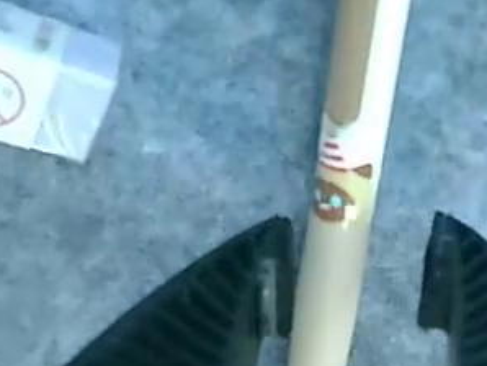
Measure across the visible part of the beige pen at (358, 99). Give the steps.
Actual size ≈ 1.1 cm
Edges: (325, 95), (392, 105)
Size in pixels = √((392 - 325)² + (105 - 95)²) = 68 px
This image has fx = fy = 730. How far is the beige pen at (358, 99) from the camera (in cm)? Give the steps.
Depth = focal length · actual size / size in pixels = 730 · 1.1 / 68 = 11.8 cm
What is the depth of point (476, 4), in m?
0.118
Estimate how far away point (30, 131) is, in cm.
10.9
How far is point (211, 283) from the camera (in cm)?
11.0
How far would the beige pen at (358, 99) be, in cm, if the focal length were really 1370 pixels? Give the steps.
Depth = focal length · actual size / size in pixels = 1370 · 1.1 / 68 = 22.2 cm
